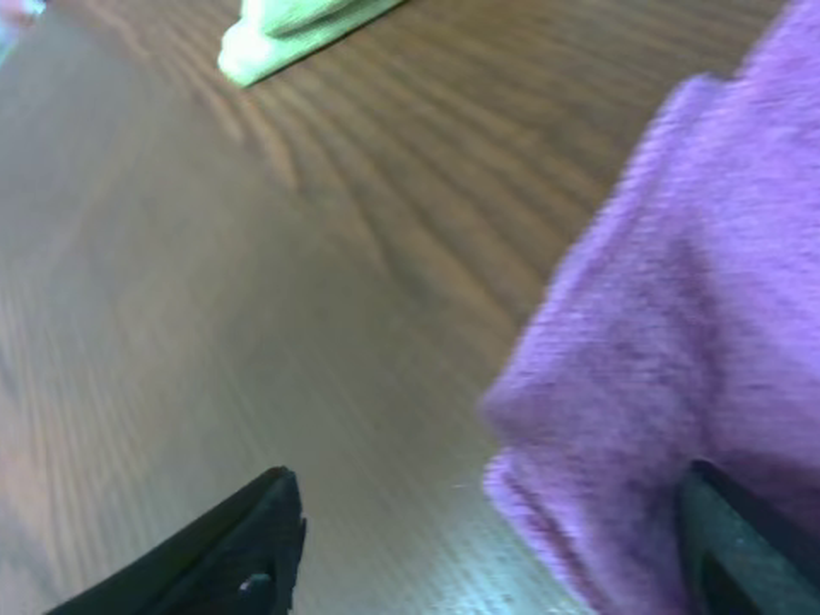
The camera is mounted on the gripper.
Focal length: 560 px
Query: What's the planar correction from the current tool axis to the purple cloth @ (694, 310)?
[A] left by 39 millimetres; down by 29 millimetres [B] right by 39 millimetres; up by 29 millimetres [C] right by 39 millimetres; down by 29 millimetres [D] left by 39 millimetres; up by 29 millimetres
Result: B
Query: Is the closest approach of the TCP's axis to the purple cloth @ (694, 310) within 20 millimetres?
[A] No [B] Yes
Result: A
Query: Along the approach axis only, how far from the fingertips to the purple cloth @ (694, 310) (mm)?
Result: 18 millimetres.
